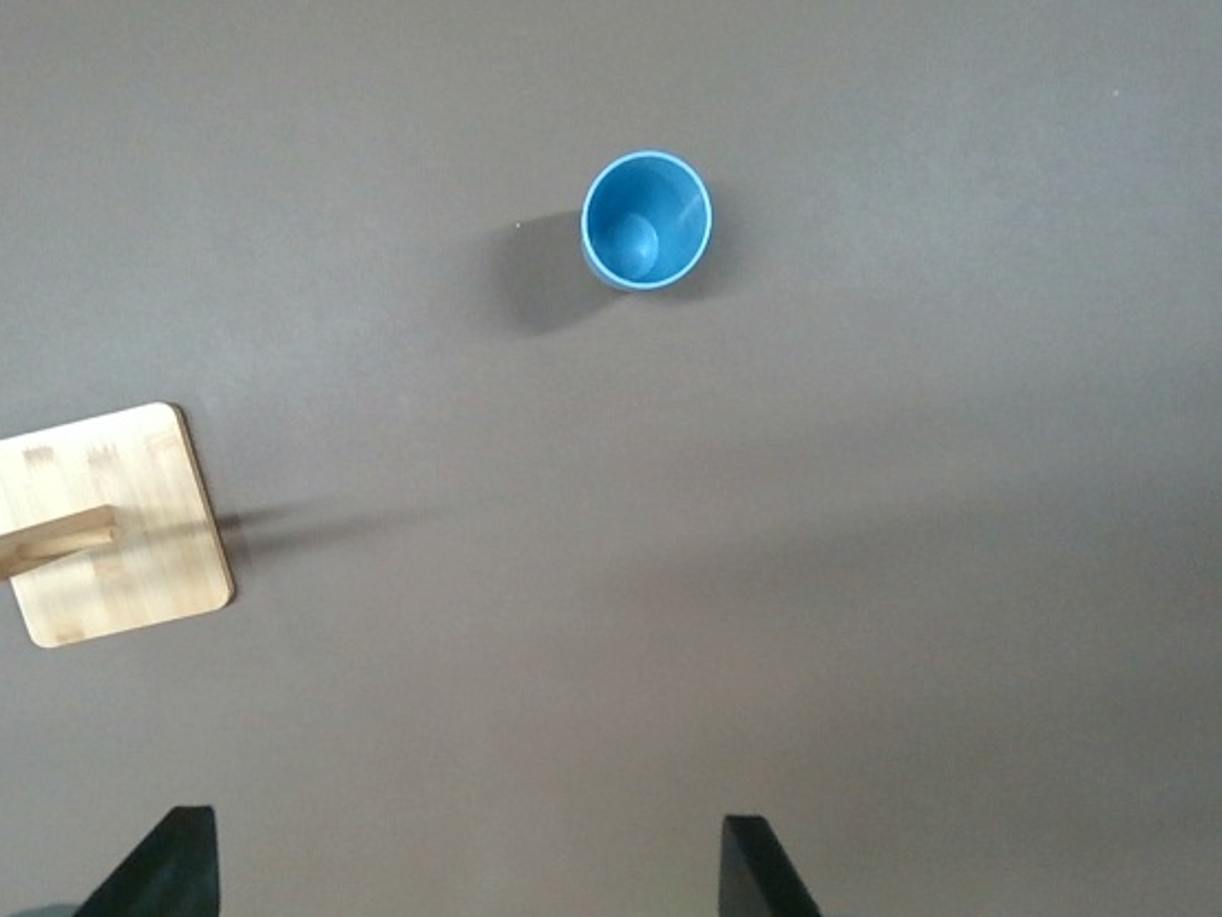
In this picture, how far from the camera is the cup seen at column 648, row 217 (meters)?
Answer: 0.600
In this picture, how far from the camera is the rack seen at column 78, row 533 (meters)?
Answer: 0.546
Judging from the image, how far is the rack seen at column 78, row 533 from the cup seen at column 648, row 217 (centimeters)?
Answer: 43.8
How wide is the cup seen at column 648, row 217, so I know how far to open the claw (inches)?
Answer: 3.4
